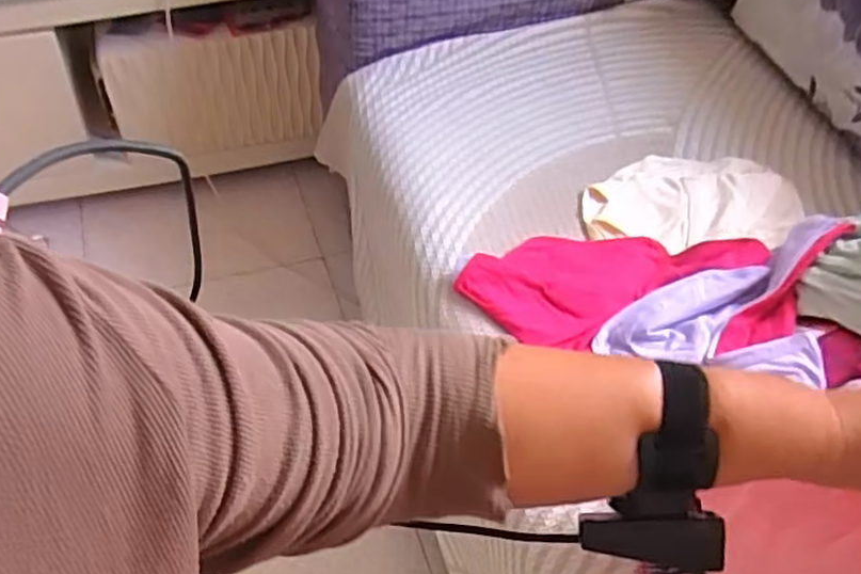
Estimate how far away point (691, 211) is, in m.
0.753
